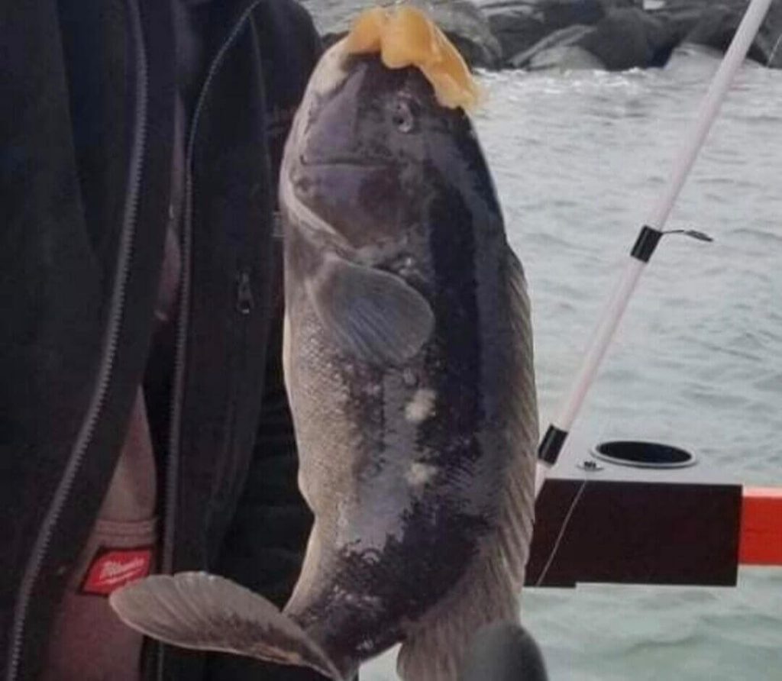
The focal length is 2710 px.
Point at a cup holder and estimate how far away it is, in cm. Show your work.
Location: (643, 454)
Opposite edges: (592, 450), (694, 459)
Size in pixels = √((694 - 592)² + (459 - 450)²) = 102 px
True size ≈ 9.0 cm
Distance from the camera = focal length · true size / size in pixels = 2710 · 9.0 / 102 = 239.1 cm
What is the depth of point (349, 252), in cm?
118.2
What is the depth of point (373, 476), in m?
1.195
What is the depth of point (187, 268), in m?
1.386
